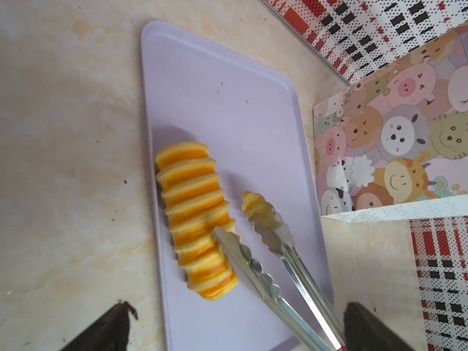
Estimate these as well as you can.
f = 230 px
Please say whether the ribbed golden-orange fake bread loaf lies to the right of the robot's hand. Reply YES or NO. NO
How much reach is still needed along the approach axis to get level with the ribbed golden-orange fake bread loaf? around 4.6 in
